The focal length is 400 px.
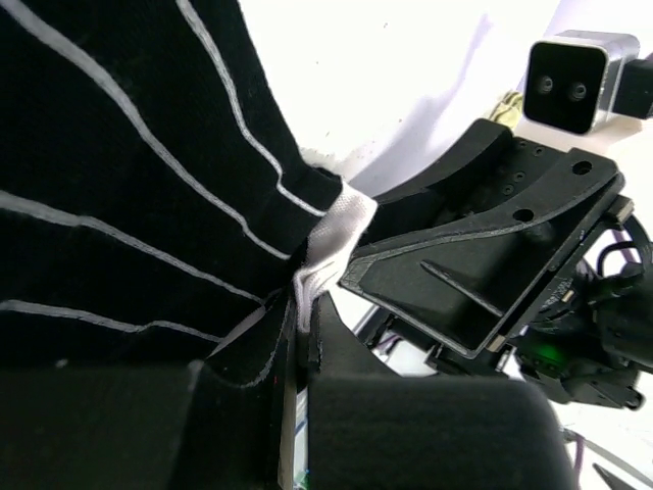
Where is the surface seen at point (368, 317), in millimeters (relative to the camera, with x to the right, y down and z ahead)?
(47, 75, 427)

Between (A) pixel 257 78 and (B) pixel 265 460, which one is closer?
(B) pixel 265 460

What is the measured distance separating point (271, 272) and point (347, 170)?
63 millimetres

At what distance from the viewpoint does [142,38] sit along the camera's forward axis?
0.209 ft

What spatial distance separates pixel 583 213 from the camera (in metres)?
0.16

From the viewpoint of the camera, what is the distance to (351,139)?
163mm

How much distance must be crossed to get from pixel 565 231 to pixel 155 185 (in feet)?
0.52

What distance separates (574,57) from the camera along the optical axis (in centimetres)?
18.6

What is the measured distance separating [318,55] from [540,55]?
14.5 centimetres

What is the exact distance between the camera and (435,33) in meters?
0.18

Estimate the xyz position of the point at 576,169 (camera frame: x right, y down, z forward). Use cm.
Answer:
(10.7, -3.3, 16.8)

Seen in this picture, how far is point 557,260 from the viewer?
169 millimetres

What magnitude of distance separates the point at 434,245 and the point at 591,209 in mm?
68

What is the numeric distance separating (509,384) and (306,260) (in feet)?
0.38

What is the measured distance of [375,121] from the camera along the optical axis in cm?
17.6

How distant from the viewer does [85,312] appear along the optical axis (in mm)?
78

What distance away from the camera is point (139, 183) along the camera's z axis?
0.250ft

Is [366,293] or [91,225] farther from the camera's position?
[366,293]

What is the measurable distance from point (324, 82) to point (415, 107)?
10.5cm

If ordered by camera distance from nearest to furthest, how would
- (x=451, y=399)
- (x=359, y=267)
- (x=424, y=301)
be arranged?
(x=451, y=399) → (x=359, y=267) → (x=424, y=301)

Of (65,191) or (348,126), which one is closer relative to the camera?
(65,191)

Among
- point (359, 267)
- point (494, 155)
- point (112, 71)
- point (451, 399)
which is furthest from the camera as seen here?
point (494, 155)

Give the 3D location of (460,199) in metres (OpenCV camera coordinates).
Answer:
(0.070, -0.025, 0.205)
